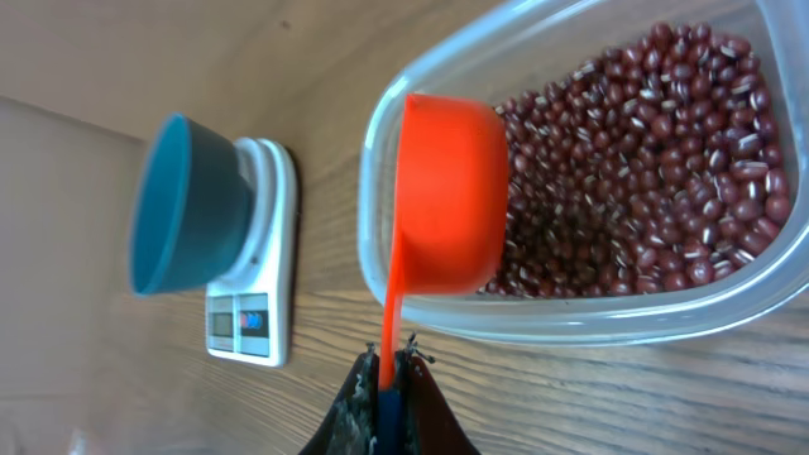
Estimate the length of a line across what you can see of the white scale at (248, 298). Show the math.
Real size ≈ 20.8 cm
Edge pixels: (244, 360), (259, 140)
Size in the image = √((259 − 244)² + (360 − 140)²) = 221 px
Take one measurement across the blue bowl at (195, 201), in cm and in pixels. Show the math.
Real size ≈ 13.8 cm
Edge pixels: (177, 289), (210, 130)
Size in the image = √((210 − 177)² + (289 − 130)²) = 162 px
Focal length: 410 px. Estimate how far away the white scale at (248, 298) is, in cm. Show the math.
Depth = focal length × real size ÷ size in the image = 410 × 20.8 ÷ 221 = 38.6 cm
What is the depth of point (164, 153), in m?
0.419
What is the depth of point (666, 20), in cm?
13.7
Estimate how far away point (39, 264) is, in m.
0.902
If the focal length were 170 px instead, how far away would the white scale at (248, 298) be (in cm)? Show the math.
Depth = focal length × real size ÷ size in the image = 170 × 20.8 ÷ 221 = 16.0 cm
